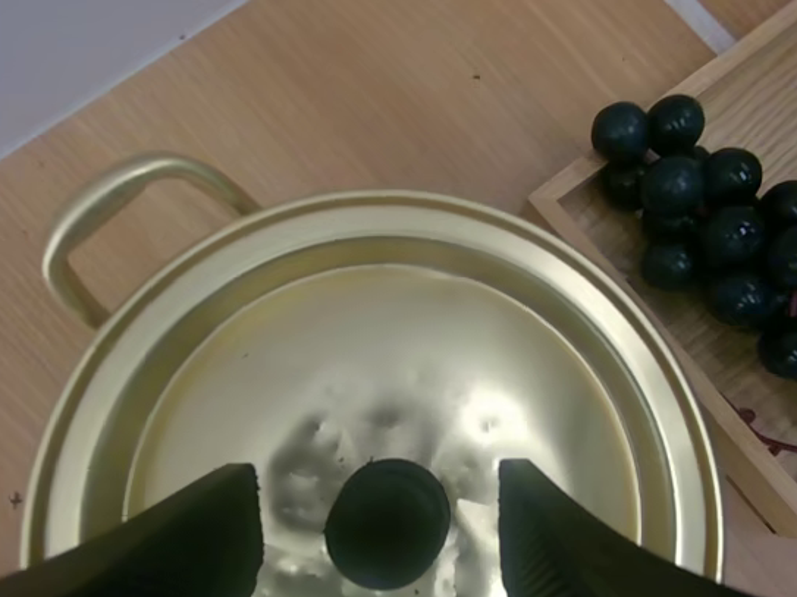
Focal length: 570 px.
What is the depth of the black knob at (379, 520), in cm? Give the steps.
True size ≈ 2.5 cm
Endpoints: (337, 499), (440, 551)
Size in the image = √((440 - 337)² + (551 - 499)²) = 115 px
Distance from the camera = focal length · true size / size in the image = 570 · 2.5 / 115 = 12.4 cm
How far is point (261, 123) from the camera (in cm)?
23.7
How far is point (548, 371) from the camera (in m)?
0.155
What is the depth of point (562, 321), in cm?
15.7
